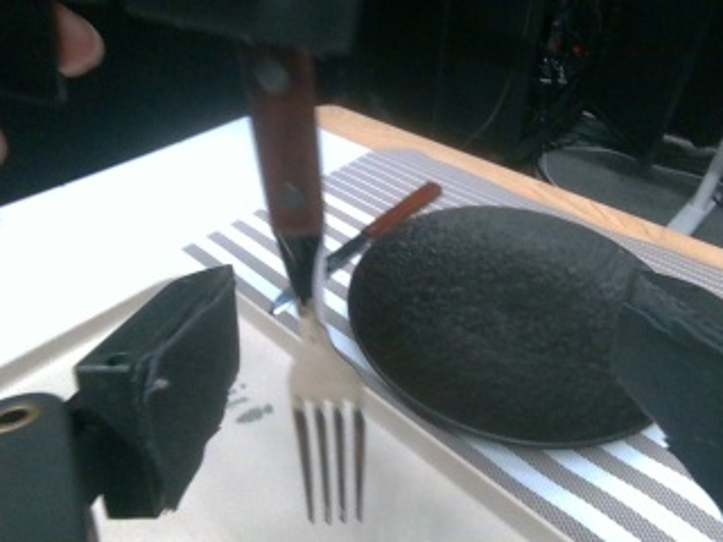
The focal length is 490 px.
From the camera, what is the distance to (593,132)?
195.4 centimetres

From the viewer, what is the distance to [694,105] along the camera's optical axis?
1680 mm

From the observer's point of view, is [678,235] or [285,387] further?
[678,235]

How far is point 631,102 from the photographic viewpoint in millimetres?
1580

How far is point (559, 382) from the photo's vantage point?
272 mm

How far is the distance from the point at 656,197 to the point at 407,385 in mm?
1684

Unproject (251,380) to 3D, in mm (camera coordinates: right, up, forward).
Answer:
(-63, -64, 287)

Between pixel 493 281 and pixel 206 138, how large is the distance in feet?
1.191

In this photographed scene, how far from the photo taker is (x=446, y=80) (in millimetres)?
1507

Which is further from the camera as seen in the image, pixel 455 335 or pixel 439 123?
pixel 439 123

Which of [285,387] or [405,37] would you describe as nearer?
[285,387]

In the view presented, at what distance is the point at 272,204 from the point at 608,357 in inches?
9.72

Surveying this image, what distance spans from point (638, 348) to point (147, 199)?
442 mm

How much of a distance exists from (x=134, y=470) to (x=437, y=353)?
237 mm

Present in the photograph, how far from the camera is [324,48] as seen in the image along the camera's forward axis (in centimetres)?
8.7

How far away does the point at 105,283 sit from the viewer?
14.17 inches

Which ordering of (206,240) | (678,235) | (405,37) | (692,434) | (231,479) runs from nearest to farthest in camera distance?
1. (692,434)
2. (231,479)
3. (206,240)
4. (678,235)
5. (405,37)

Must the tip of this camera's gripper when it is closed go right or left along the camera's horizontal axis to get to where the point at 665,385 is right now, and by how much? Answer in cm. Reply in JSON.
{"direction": "right", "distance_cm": 3.7}

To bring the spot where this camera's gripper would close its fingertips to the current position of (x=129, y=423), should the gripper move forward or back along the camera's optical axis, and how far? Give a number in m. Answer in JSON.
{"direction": "back", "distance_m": 0.048}

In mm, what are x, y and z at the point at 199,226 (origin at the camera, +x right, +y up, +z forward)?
(-134, 37, 413)

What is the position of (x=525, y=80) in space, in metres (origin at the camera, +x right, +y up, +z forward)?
(0.491, 0.571, 1.448)

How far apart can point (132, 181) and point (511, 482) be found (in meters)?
0.417

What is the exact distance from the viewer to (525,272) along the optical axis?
13.61 inches

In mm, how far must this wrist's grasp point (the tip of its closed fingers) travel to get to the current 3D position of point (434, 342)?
193

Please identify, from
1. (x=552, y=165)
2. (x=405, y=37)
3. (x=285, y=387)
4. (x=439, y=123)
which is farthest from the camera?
(x=552, y=165)

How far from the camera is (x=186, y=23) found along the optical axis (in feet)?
0.277

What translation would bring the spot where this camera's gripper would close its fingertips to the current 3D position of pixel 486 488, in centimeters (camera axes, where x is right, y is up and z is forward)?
(4.6, -9.5, 11.4)
